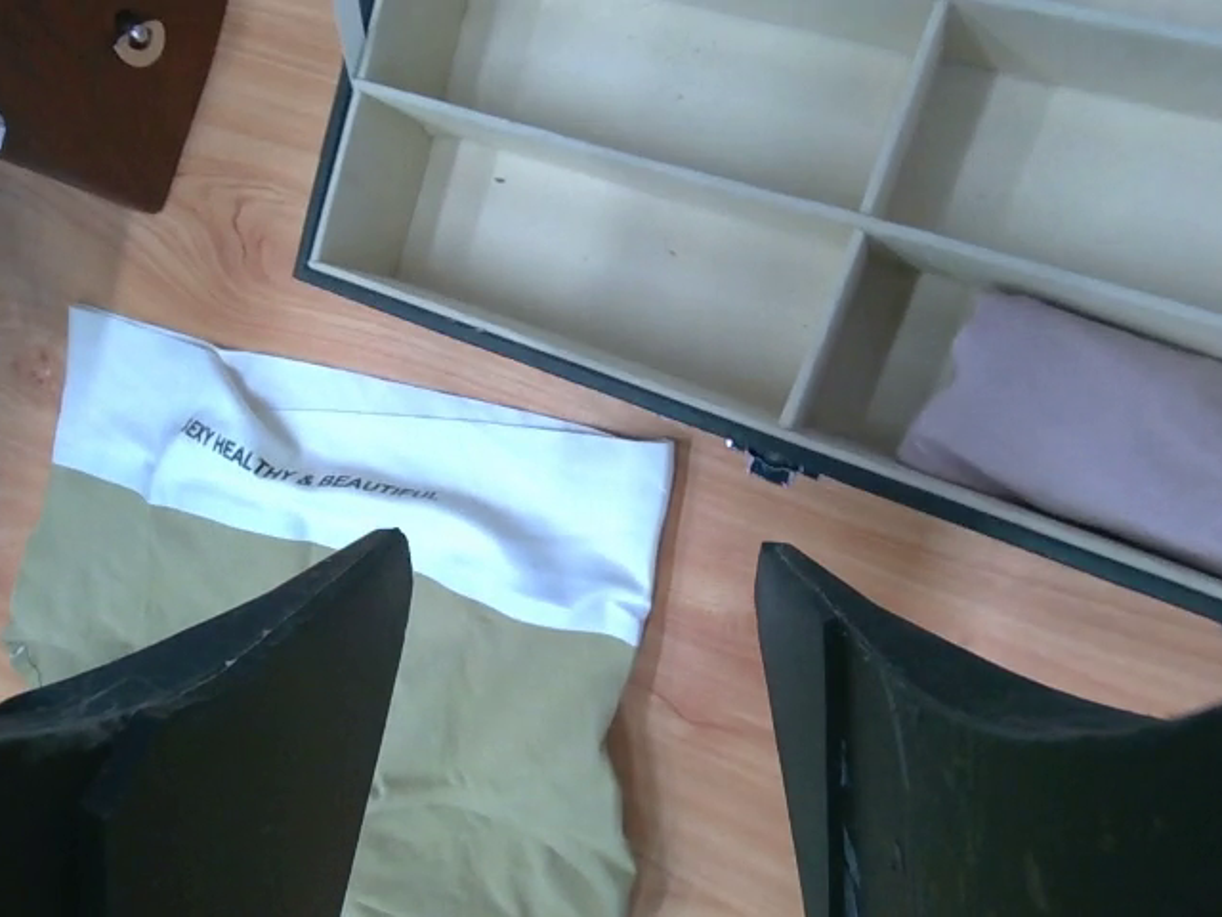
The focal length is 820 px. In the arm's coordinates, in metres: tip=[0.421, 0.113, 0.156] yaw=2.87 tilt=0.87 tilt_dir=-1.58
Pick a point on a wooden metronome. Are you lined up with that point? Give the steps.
Wooden metronome: pixel (62, 81)
Going straight down, the gripper lands at: (721, 489)
Error right in the image ≈ -0.228 m
Error up in the image ≈ 0.147 m
Image right, in the arm's axes = (cos(yaw), sin(yaw)) = (cos(2.87), sin(2.87)) = (-0.963, 0.268)
Image up, in the arm's axes = (-sin(yaw), cos(yaw)) = (-0.268, -0.963)
Move = error right × image right + error up × image up = -0.228 × (-0.963, 0.268) + 0.147 × (-0.268, -0.963) = (0.180, -0.203) m
New position = tip + move = (0.421, 0.113) + (0.180, -0.203) = (0.601, -0.090) m
Length of the move = √(0.180² + (-0.203)²) = 0.271 m
Lined up (within 0.02 m)? 0.271 ≥ 0.02, so no
